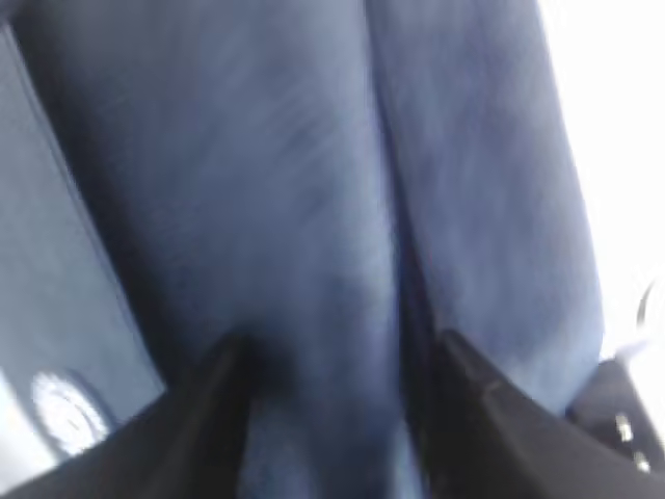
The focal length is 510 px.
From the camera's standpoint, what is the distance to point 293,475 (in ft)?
0.362

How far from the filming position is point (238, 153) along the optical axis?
94 mm

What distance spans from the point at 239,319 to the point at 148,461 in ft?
0.128

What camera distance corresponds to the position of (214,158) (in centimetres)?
9.6

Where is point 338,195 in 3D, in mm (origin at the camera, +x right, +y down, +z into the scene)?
(1, -7, 96)

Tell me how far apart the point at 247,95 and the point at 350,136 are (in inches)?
0.78

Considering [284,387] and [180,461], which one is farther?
[284,387]

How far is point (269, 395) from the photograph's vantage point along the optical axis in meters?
0.107

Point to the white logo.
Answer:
(63,415)

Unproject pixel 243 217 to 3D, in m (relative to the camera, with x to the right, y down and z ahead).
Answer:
(-0.017, -0.003, 0.099)

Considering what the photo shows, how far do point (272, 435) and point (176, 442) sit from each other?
0.124 ft

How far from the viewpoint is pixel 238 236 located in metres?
0.100

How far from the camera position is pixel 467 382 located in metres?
0.095

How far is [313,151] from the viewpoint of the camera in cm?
9.3

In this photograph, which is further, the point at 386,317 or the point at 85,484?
the point at 386,317

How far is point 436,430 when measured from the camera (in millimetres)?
113

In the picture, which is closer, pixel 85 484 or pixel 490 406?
pixel 85 484
